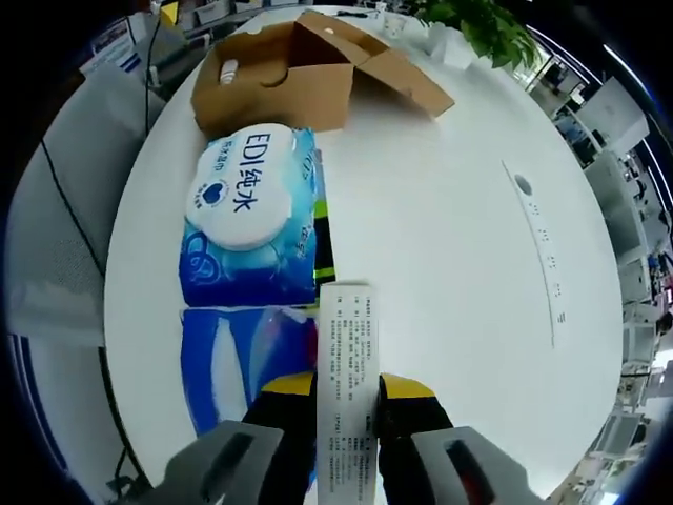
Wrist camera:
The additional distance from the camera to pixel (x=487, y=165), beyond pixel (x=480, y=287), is 2.0 inches.
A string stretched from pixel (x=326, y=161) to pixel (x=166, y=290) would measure 8.0 inches.
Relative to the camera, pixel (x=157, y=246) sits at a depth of 6.5 inches.
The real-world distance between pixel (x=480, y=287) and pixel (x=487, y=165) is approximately 7.4 inches.
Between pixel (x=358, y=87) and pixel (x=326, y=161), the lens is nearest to pixel (x=326, y=161).
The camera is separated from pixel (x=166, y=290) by 6.2 inches.
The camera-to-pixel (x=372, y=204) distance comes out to 7.9 inches.
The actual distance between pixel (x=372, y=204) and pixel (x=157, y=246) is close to 8.8 inches.
